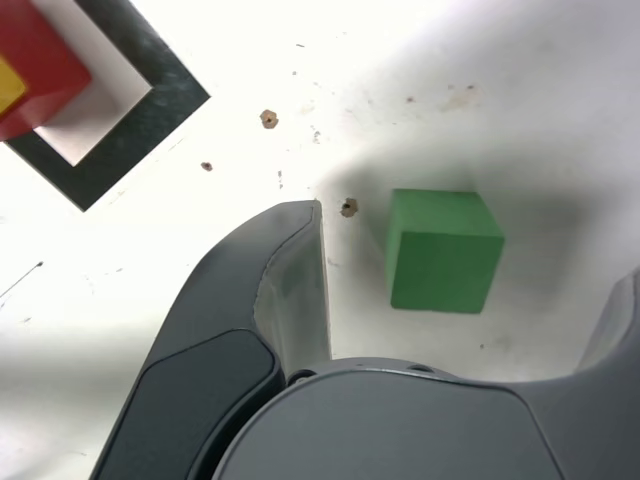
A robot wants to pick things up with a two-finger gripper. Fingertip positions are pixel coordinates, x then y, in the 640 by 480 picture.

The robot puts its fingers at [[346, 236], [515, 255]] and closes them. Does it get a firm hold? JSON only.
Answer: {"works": true}

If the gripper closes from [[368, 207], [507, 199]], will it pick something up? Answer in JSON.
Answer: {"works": true}

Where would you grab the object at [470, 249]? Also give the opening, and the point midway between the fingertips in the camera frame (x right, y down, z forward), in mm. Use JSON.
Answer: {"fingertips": [[342, 230], [521, 247]], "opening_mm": 85, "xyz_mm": [54, -1, 185]}

